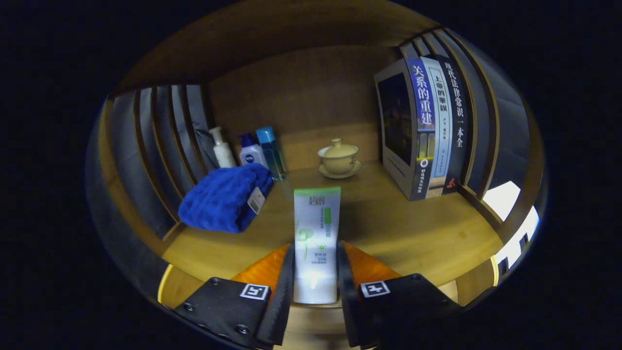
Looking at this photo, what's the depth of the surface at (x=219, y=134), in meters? 0.374 meters
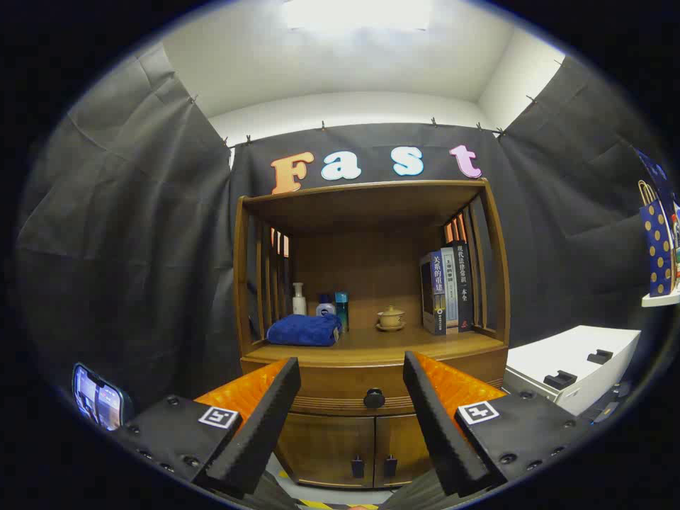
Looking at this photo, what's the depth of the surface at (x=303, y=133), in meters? 1.280 meters
